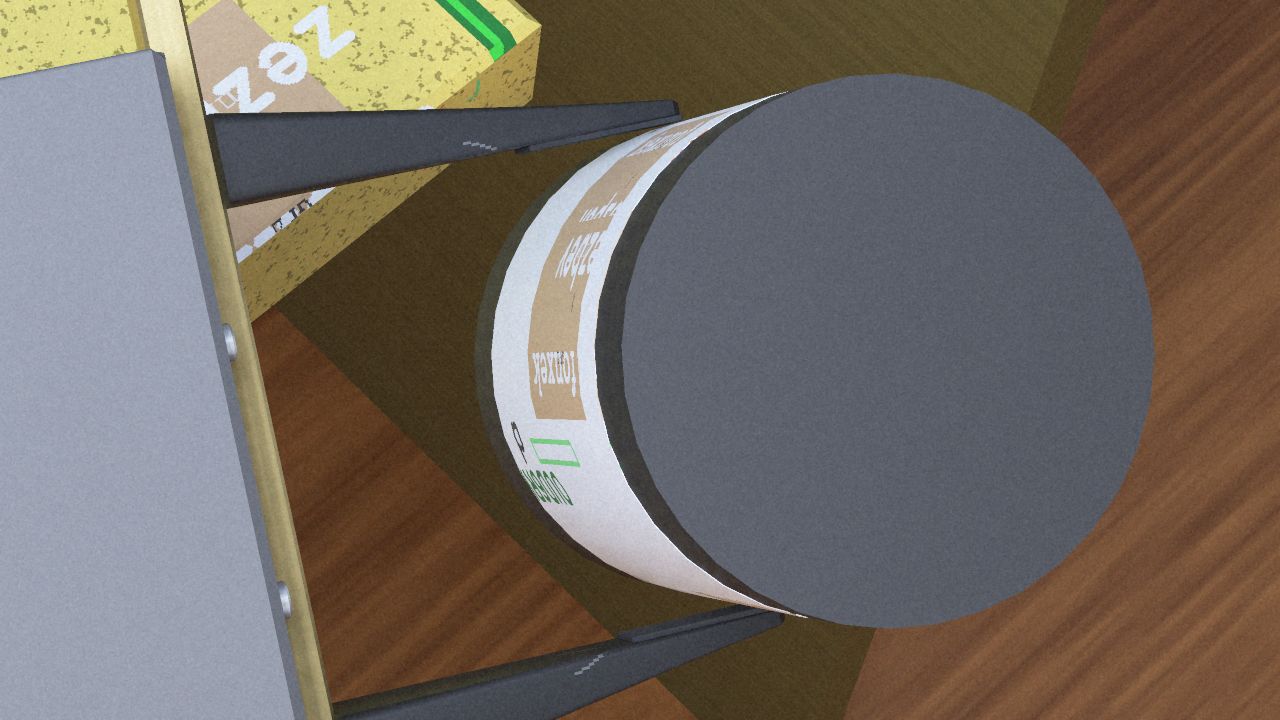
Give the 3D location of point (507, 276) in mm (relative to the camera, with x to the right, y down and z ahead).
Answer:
(-18, -12, 538)

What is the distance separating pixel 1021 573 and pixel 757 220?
0.177 ft

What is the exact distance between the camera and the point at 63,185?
0.488 meters

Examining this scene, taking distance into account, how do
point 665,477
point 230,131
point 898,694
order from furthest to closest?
point 898,694 → point 230,131 → point 665,477

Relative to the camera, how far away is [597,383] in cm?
47.4

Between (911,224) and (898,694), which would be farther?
(898,694)

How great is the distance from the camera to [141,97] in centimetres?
49.0

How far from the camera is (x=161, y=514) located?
49.1 centimetres

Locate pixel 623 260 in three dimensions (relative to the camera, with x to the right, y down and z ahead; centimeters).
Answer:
(-0.2, -1.2, 46.8)

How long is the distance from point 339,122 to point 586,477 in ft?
0.193

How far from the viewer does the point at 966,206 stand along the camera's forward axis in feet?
1.541

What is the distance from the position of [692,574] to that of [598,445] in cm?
2.1

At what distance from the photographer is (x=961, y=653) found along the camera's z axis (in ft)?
4.663

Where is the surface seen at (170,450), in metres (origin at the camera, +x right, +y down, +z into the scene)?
(-0.059, 0.011, 0.491)

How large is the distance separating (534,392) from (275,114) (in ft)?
0.164

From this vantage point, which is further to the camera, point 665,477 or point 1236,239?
point 1236,239

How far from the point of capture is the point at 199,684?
49.1cm

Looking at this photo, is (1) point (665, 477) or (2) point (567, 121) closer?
(1) point (665, 477)

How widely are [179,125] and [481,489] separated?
36.53 inches

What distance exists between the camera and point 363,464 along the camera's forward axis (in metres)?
1.434

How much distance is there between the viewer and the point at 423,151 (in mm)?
515

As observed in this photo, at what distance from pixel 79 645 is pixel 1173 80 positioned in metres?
1.102

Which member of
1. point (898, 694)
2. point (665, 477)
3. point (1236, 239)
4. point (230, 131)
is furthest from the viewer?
point (1236, 239)
